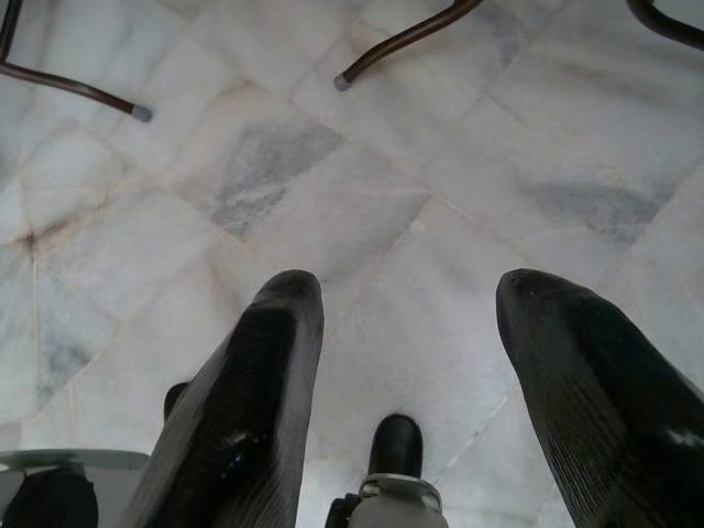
Query: what depth is the spot at (543, 216) at
(A) 32.0 centimeters
(B) 15.0 centimeters
(C) 68.2 centimeters
Result: C
Query: Depth of the spot at (451, 91) from the viewer?
(A) 76.1 centimeters
(B) 121.7 centimeters
Result: A
Query: Quick one: the spot at (677, 199) nearer the lens than the spot at (114, 73)?
(A) No
(B) Yes
Result: B
Query: Quick one: depth of the spot at (639, 213)?
(A) 42.4 centimeters
(B) 66.5 centimeters
Result: B
Query: How much distance separates the camera from the spot at (96, 273)?
(A) 77.9 centimeters
(B) 44.4 centimeters
Result: A
Query: How far away does the spot at (348, 333) sit from the point where this was shot?
(A) 43.5 centimeters
(B) 68.0 centimeters
Result: B
Query: If you stretched a string from the spot at (639, 213) straight to the spot at (348, 333), how long would it be?
(A) 164.5 centimeters
(B) 48.0 centimeters
(C) 88.8 centimeters
(D) 304.5 centimeters
Result: B
